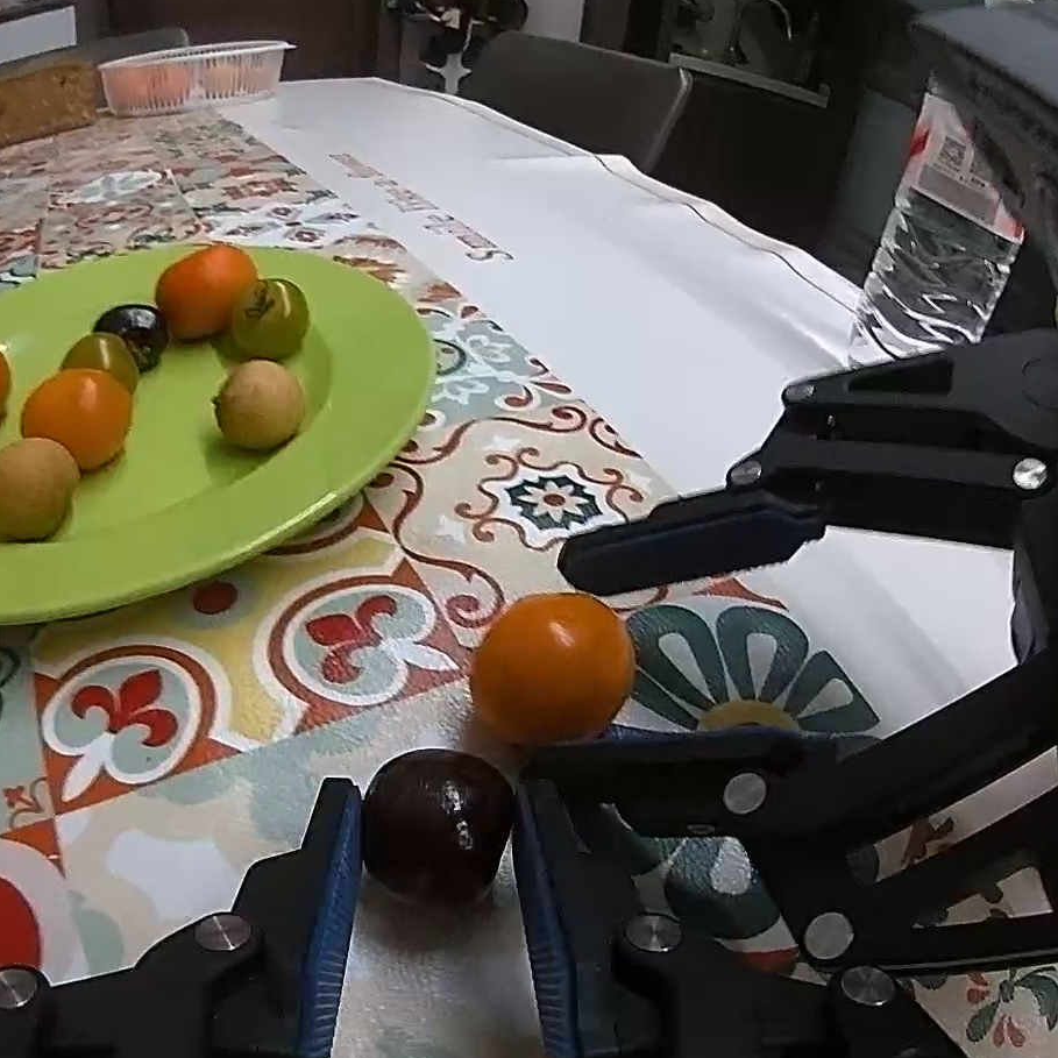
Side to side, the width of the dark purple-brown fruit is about 26 mm.
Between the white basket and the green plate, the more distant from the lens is the white basket.
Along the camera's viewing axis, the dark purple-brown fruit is 111 mm out.
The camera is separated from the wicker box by 599 mm.
